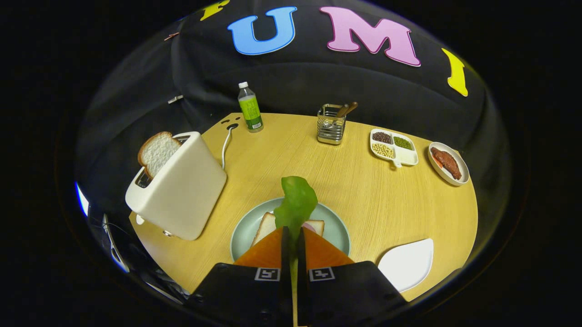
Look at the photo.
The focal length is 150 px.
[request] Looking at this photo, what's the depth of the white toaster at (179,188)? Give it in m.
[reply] 0.199 m
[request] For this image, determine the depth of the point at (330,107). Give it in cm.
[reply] 42.6 cm
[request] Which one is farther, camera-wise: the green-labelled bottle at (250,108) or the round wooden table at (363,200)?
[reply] The green-labelled bottle
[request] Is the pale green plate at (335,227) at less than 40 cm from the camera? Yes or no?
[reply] Yes
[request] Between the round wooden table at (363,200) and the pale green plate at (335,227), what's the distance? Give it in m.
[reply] 0.097 m
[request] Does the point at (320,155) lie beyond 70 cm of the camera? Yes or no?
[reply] No
